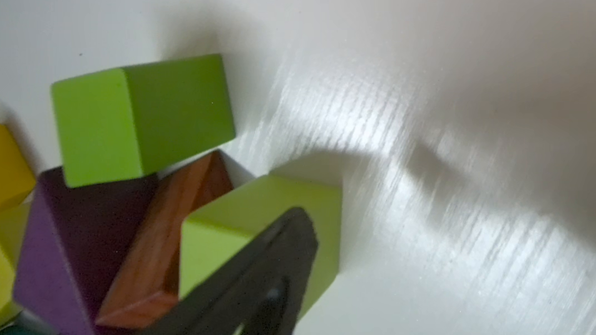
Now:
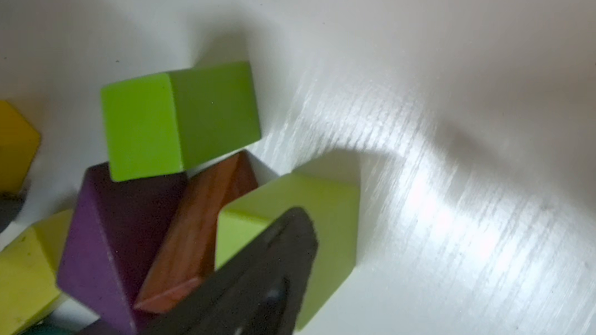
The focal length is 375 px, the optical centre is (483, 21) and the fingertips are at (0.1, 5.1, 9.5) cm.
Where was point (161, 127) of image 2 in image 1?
[119, 127]
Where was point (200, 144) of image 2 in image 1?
[167, 145]
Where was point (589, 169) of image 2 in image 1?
[583, 174]
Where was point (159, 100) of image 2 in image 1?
[115, 97]
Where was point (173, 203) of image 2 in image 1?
[141, 207]
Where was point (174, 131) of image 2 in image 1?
[132, 132]
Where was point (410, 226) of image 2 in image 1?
[396, 232]
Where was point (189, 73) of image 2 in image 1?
[149, 68]
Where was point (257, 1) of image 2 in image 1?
out of view
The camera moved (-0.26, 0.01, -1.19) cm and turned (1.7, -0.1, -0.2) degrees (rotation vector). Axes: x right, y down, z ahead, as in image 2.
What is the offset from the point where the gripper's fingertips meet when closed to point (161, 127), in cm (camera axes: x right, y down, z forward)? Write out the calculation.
Match in image 1: (119, 127)
Lens distortion: small
With the camera's turn undone = (119, 127) rotated by (-1.7, 0.1, 0.2) degrees = (117, 138)
Shift in x = 117 − 161 = -44 px
Pixels from centre = 117 − 483 = -366 px
Depth = (focal length × move right − pixels from centre × move ahead) / shift = (375 × (-0.26) − (-366) × (-1.19)) / (-44) = (-97.5 − 435.54) / (-44) = -533.04 / (-44) = 12.1 cm
Right of the camera ≈ -10.5 cm
Down from the camera ≈ 3.2 cm
From the fingertips = (right, down, depth) − fingertips = (-10.5, 3.2, 12.1) − (0.1, 5.1, 9.5) = (-10.6, -1.9, 2.6) cm
Would the fingertips close on that exact spot? no
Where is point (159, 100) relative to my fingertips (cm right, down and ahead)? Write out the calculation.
Match in image 1: (115, 97)
Lens distortion: small
With the camera's turn undone = (115, 97) rotated by (-1.7, 0.1, 0.2) degrees = (114, 107)
Shift in x = 114 − 159 = -45 px
Pixels from centre = 114 − 483 = -369 px
Depth = (focal length × move right − pixels from centre × move ahead) / shift = (375 × (-0.26) − (-369) × (-1.19)) / (-45) = (-97.5 − 439.11) / (-45) = -536.61 / (-45) = 11.9 cm
Right of the camera = (x − centre x) × depth / focal length = (159 − 483) × 11.9 / 375 = -10.3 cm
Down from the camera = (y − centre y) × depth / focal length = (100 − 21) × 11.9 / 375 = 2.5 cm
From the fingertips = (right, down, depth) − fingertips = (-10.3, 2.5, 11.9) − (0.1, 5.1, 9.5) = (-10.4, -2.6, 2.4) cm
Would the fingertips close on that exact spot? no
